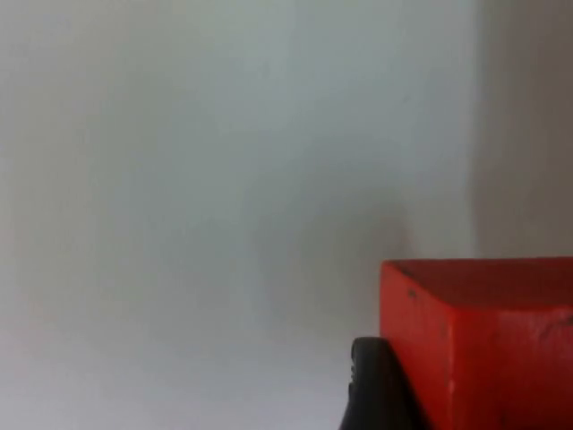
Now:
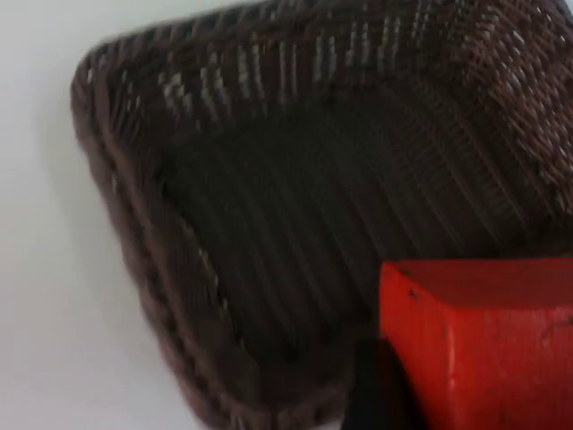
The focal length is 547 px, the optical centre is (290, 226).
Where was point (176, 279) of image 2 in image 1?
out of view
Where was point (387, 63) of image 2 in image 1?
out of view
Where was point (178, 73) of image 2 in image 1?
out of view
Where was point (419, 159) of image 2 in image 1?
out of view
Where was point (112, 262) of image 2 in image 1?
out of view
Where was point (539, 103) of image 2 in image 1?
out of view
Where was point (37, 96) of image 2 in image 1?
out of view
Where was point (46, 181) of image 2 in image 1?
out of view
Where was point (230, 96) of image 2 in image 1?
out of view
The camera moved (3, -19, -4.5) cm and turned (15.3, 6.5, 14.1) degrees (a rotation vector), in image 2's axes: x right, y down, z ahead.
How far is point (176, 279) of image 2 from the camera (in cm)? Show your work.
Same point in image 1: out of view, so can't triangulate
Depth by eye ≈ 22.9 cm
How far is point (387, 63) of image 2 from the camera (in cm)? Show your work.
Same point in image 1: out of view, so can't triangulate
Depth by eye ≈ 34.6 cm
